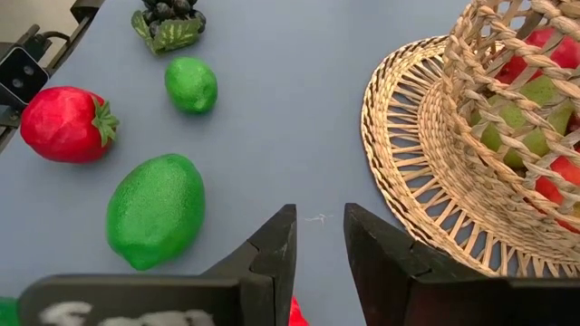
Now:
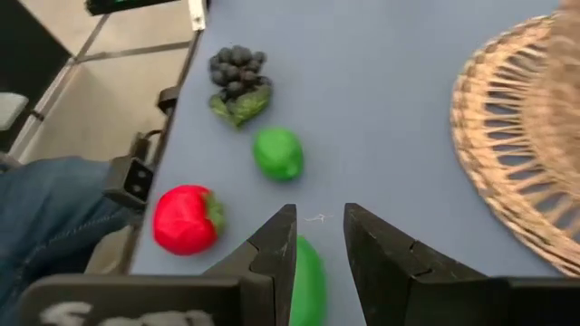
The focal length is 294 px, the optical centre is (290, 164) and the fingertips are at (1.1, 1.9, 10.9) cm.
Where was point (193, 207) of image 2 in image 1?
[78, 110]
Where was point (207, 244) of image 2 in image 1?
[88, 154]
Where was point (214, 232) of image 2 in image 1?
[100, 143]
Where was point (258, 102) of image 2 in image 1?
[185, 34]
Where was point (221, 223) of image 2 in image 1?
[109, 135]
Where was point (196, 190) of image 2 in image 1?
[87, 95]
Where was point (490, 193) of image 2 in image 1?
[386, 186]
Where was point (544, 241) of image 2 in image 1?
[428, 236]
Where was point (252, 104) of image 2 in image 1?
[178, 33]
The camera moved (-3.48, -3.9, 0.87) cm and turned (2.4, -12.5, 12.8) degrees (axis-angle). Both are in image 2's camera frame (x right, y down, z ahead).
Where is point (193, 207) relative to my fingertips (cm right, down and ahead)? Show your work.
Match in image 1: (78, 110)
Lens distortion: small
Without the rotation = (78, 110) rotated by (-2.4, 12.5, -12.8) degrees = (159, 164)
Parallax in y = 164 − 207 = -43 px
Pixels from centre = 164 − 164 = 0 px
Depth = (focal length × move down − pixels from centre × move ahead) ÷ parallax = (294 × (-3.9) − 0 × 0.87) ÷ (-43) = (-1146.6 − 0) ÷ (-43) = -1146.6 ÷ (-43) = 26.7 cm
Right of the camera = (x − centre x) × depth ÷ focal length = (193 − 290) × 26.7 ÷ 294 = -8.8 cm
Down from the camera = (y − centre y) × depth ÷ focal length = (207 − 164) × 26.7 ÷ 294 = 3.9 cm
Offset = (right, down, depth) − fingertips = (-8.8, 3.9, 26.7) − (1.1, 1.9, 10.9) = (-9.9, 2.0, 15.8) cm
Between the fingers? no
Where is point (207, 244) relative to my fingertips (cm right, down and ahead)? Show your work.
Match in image 1: (88, 154)
Lens distortion: small
Without the rotation = (88, 154) rotated by (-2.4, 12.5, -12.8) degrees = (174, 200)
Parallax in y = 200 − 244 = -44 px
Pixels from centre = 200 − 164 = 36 px
Depth = (focal length × move down − pixels from centre × move ahead) ÷ parallax = (294 × (-3.9) − 36 × 0.87) ÷ (-44) = (-1146.6 − 31.32) ÷ (-44) = -1177.92 ÷ (-44) = 26.8 cm
Right of the camera = (x − centre x) × depth ÷ focal length = (207 − 290) × 26.8 ÷ 294 = -7.6 cm
Down from the camera = (y − centre y) × depth ÷ focal length = (244 − 164) × 26.8 ÷ 294 = 7.3 cm
Offset = (right, down, depth) − fingertips = (-7.6, 7.3, 26.8) − (1.1, 1.9, 10.9) = (-8.7, 5.4, 15.9) cm
Between the fingers? no
